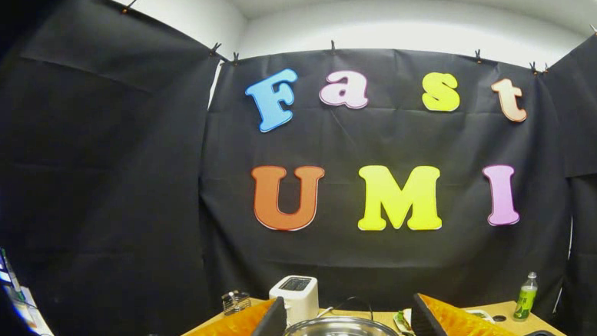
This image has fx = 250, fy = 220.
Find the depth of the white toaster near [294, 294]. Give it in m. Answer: 0.633 meters.
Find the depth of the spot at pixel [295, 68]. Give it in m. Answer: 1.216 meters.
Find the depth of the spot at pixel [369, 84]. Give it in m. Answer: 1.115 meters.
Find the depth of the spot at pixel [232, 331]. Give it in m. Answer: 0.093 meters.
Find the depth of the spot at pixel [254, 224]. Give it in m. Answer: 1.070 meters.
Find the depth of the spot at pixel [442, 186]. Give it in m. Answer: 0.918 meters.
